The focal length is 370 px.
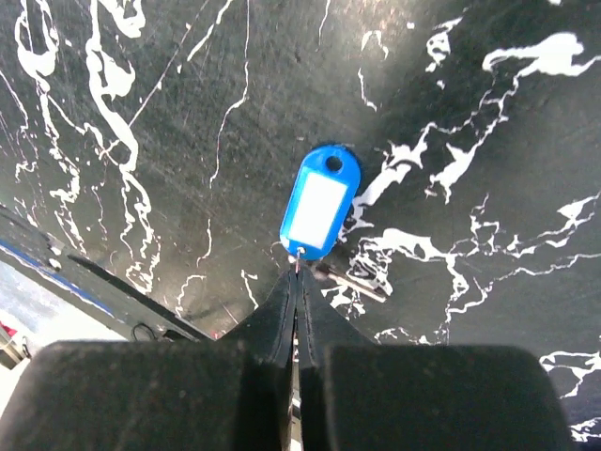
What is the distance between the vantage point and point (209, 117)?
0.14 metres

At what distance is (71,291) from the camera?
0.39 meters

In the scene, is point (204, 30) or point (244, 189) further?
point (244, 189)

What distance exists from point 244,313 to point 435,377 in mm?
230

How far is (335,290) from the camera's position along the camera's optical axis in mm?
189

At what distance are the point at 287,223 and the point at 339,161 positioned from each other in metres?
0.03

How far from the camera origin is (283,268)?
195 mm

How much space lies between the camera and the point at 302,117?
5.01 inches

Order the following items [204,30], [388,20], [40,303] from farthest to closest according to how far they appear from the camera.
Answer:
[40,303]
[204,30]
[388,20]

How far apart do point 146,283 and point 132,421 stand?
0.923 ft

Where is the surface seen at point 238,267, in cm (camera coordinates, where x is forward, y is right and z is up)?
(21.2, -3.6, -2.2)

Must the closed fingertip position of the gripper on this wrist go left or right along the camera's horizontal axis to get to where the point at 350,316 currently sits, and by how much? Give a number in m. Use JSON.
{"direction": "right", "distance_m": 0.028}

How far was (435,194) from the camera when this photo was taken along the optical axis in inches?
4.98

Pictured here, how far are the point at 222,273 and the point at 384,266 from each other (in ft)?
0.35

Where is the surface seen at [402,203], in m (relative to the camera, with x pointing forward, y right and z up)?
(0.135, 0.037, 0.009)

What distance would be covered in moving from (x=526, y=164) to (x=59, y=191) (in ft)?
0.86

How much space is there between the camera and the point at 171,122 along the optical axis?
15.5 centimetres

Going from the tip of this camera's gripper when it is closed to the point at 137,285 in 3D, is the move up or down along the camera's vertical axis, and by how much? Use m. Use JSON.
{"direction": "down", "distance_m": 0.026}

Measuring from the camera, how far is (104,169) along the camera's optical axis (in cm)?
20.1

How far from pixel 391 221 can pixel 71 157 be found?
18.1 centimetres

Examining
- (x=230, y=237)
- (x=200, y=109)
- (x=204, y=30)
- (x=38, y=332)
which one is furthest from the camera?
(x=38, y=332)

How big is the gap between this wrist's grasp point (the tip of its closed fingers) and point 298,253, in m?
0.01

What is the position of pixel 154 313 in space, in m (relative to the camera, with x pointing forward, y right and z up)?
(0.339, -0.135, -0.078)

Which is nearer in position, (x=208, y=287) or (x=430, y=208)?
(x=430, y=208)

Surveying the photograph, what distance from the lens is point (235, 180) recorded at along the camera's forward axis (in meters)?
0.16

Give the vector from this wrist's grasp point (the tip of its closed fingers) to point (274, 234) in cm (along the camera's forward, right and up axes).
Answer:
(2.9, -1.1, 1.7)

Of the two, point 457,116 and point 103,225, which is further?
point 103,225
